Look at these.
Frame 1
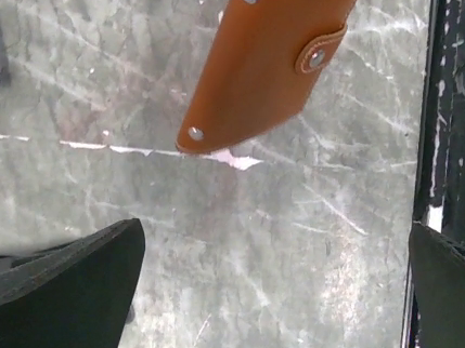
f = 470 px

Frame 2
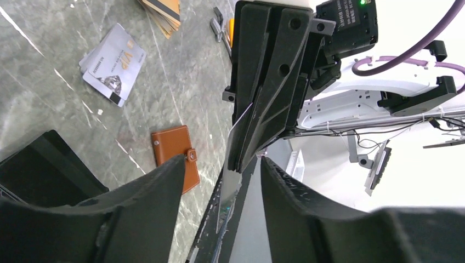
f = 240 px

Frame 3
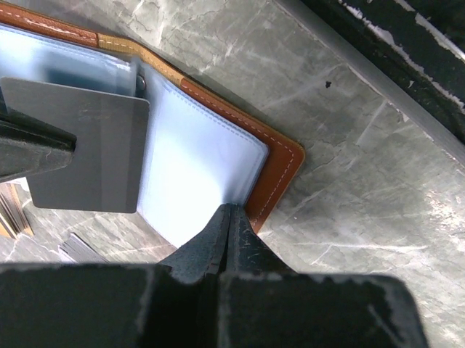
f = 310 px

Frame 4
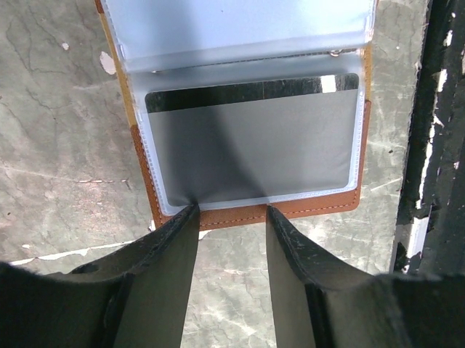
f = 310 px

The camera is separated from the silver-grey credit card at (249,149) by 0.134 m.
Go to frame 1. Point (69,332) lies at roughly 0.107 m from the camera.
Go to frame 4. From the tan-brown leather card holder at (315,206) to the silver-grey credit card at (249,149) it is 0.048 m.
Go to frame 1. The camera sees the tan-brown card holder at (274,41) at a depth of 0.183 m.
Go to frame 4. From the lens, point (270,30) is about 0.112 m away.
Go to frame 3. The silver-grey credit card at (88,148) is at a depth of 0.151 m.
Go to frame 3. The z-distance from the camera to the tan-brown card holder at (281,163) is 0.125 m.
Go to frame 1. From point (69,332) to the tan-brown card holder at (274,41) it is 0.127 m.
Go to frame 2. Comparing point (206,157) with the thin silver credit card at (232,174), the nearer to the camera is the thin silver credit card at (232,174).
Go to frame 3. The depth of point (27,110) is 0.134 m.
